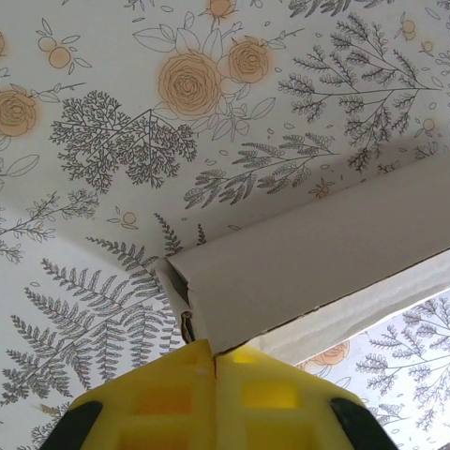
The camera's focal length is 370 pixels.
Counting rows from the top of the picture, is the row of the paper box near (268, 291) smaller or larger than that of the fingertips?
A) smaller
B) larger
A
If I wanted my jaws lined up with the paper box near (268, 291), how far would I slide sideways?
Right: 14 mm.
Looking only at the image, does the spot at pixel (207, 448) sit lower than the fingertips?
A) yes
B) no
A
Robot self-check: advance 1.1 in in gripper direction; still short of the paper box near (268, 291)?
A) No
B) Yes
A
